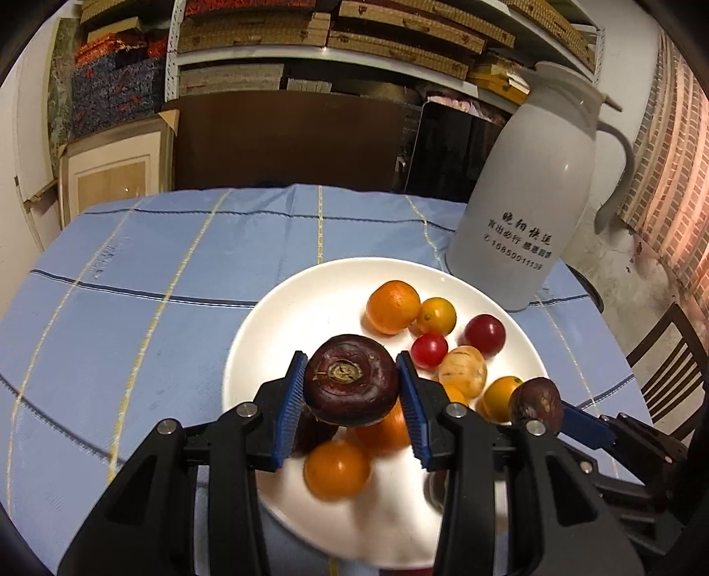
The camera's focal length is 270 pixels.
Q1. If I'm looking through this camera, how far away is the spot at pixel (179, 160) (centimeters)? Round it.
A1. Around 76 cm.

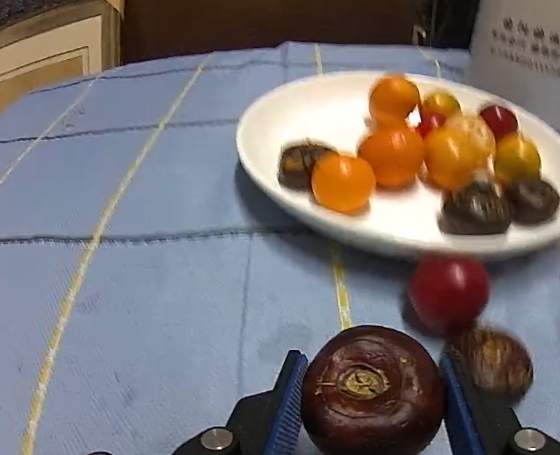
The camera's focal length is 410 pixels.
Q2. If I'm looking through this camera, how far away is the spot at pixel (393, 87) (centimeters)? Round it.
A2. Around 32 cm.

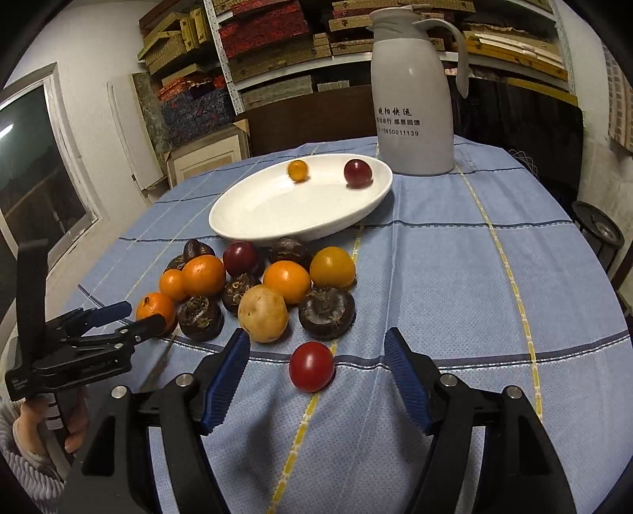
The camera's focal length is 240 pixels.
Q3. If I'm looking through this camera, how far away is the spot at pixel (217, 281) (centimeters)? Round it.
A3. Around 22 cm.

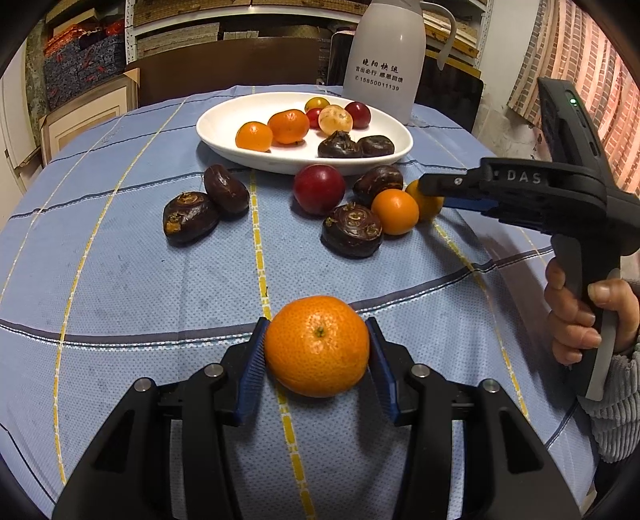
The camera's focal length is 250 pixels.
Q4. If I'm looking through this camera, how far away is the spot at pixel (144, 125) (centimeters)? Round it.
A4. Around 31 cm.

